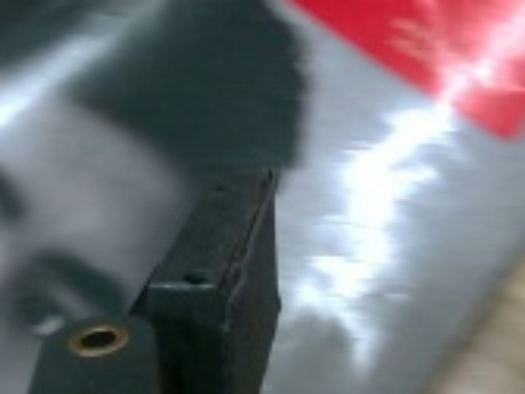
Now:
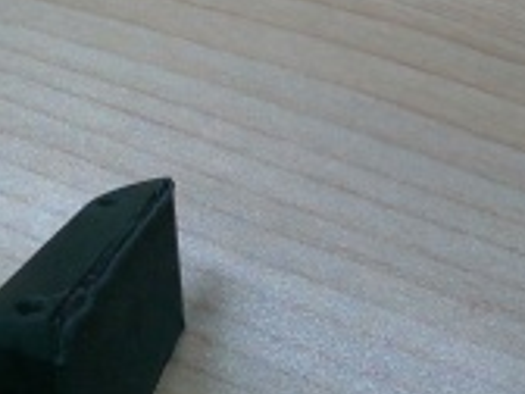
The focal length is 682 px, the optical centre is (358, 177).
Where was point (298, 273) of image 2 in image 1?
[487, 389]
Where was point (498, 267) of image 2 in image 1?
out of view
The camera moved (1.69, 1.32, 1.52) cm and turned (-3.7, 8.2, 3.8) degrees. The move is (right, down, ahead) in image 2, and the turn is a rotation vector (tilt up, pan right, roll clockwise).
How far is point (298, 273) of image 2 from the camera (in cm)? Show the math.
Match in image 1: (487, 389)
Lens distortion: small
Corrected for the turn = (487, 389) rotated by (3.7, -8.2, -3.8) degrees = (398, 333)
Shift in x = 398 - 298 = 100 px
Pixels from centre = 398 - 358 = 40 px
Depth = (focal length * move right - pixels from centre * move ahead) / shift = (682 * 1.69 - 40 * 1.52) / 100 = (1152.58 - 60.8) / 100 = 1091.78 / 100 = 10.9 cm
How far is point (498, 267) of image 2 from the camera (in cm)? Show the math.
Match in image 1: out of view, so can't triangulate
Depth by eye: about 10.9 cm
